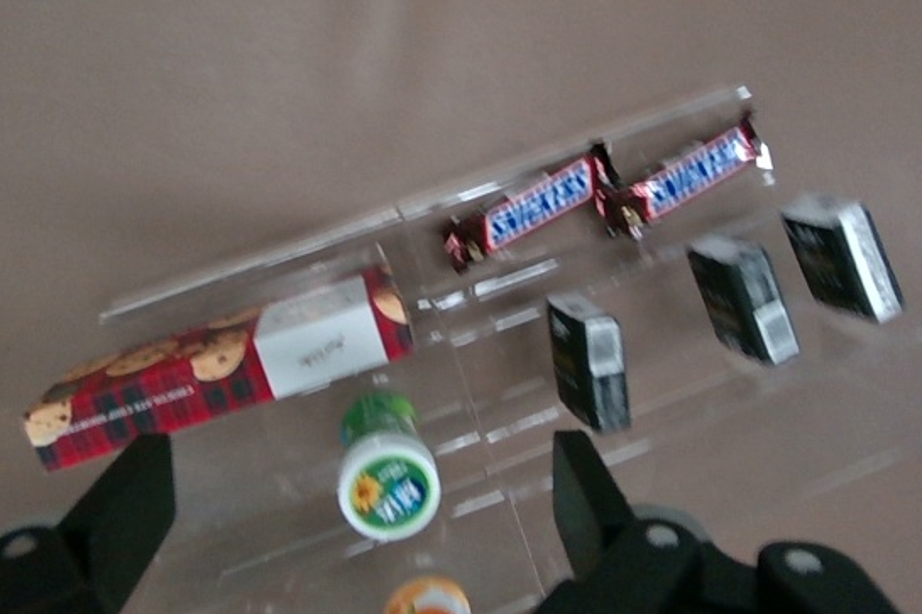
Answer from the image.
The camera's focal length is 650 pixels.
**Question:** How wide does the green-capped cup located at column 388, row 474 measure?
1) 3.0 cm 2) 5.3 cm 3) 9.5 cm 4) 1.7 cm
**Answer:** 2

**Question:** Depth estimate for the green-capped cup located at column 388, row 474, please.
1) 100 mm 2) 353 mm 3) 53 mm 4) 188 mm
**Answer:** 2

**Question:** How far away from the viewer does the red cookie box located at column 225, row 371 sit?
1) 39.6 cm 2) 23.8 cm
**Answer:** 1

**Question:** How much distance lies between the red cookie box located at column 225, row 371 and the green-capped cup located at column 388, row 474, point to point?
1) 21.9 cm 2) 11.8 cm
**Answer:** 2

